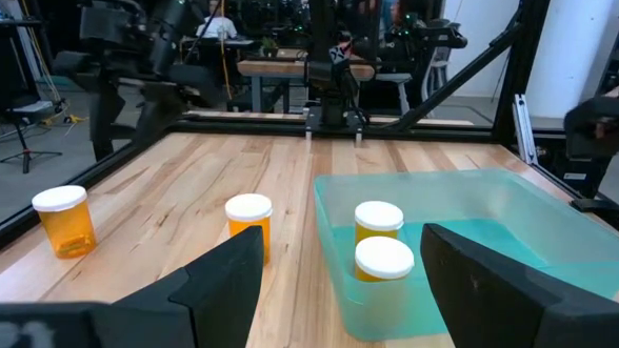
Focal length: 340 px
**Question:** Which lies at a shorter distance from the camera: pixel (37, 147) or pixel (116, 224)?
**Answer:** pixel (116, 224)

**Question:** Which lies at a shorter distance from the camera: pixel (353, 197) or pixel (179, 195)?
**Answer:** pixel (353, 197)

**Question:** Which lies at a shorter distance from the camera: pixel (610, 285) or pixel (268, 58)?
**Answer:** pixel (610, 285)

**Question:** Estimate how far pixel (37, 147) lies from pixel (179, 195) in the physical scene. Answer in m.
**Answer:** 3.222 m

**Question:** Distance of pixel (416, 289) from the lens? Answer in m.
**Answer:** 0.245 m

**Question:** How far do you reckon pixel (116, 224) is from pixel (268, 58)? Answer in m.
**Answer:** 1.416 m

